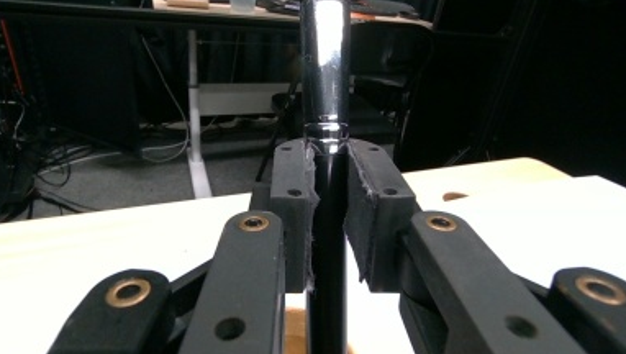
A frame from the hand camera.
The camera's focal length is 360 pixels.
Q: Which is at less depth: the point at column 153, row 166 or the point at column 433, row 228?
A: point at column 433, row 228
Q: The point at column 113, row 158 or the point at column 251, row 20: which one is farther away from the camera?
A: point at column 113, row 158
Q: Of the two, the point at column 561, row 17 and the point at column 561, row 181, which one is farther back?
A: point at column 561, row 17
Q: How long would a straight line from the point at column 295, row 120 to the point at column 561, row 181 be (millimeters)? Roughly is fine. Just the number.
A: 827
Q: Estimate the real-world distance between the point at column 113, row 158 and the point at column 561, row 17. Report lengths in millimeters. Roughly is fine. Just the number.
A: 1859
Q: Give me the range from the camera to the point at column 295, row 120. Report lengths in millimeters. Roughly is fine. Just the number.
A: 1200
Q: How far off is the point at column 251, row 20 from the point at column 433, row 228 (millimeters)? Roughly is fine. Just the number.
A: 952
